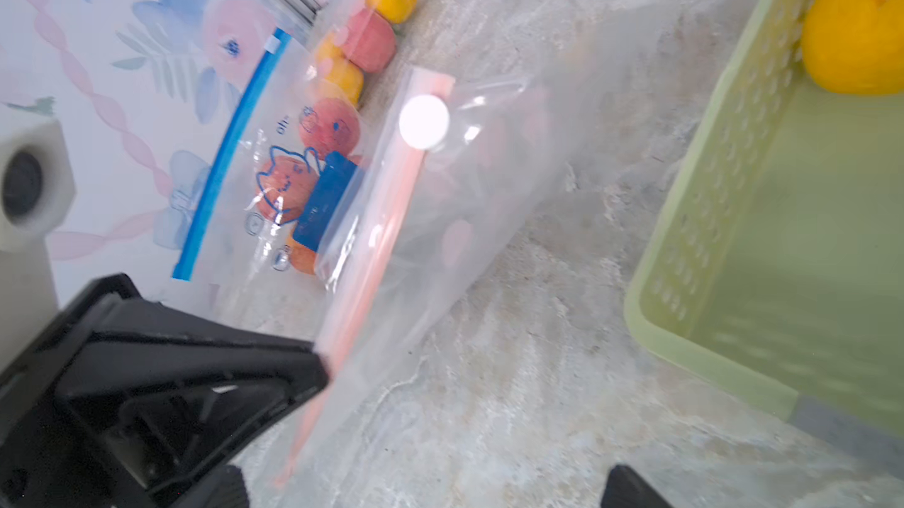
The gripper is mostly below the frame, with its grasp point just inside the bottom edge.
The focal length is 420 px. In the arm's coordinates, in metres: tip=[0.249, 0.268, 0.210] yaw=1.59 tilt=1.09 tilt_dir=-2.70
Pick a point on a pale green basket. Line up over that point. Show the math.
Pale green basket: pixel (847, 281)
Going straight down, the gripper lands at: (654, 490)
Error right in the picture ≈ 0.110 m
Error up in the picture ≈ 0.086 m
Picture right, in the arm's axes = (cos(yaw), sin(yaw)) = (cos(1.59), sin(1.59)) = (-0.019, 1.000)
Picture up, in the arm's axes = (-sin(yaw), cos(yaw)) = (-1.000, -0.019)
Move = error right · picture right + error up · picture up = 0.110 · (-0.019, 1.000) + 0.086 · (-1.000, -0.019) = (-0.088, 0.108) m
New position = tip + move = (0.249, 0.268) + (-0.088, 0.108) = (0.161, 0.376) m
Length of the move = √((-0.088)² + 0.108²) = 0.139 m
Lined up before moving (within 0.02 m)? 0.139 ≥ 0.02, so no
